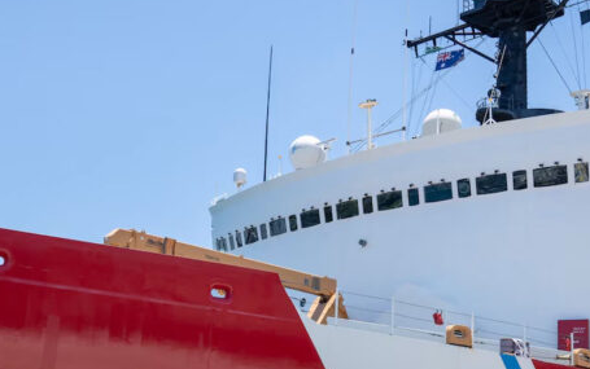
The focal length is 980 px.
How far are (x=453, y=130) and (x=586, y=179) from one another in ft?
7.73

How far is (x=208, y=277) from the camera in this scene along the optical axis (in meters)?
8.73

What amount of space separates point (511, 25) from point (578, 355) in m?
9.45

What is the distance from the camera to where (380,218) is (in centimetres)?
1573

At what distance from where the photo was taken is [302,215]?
54.7 feet

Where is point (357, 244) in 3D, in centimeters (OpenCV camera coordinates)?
(100, 97, 1584)

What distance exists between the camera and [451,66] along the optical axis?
20203mm

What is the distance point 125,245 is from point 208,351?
4.48ft

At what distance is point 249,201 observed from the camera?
17802 mm

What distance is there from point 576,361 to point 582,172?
330cm

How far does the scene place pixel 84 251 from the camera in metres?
8.04

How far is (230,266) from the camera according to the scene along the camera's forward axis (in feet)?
29.2

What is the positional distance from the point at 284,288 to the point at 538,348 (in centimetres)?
490

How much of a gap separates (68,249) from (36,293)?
1.50ft

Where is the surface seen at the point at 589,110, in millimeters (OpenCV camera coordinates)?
(4321, -1065, 14872)

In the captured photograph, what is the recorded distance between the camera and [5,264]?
765cm

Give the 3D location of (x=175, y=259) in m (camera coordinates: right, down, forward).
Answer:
(-1.05, 0.66, 8.53)

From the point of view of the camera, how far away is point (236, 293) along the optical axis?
8.91m
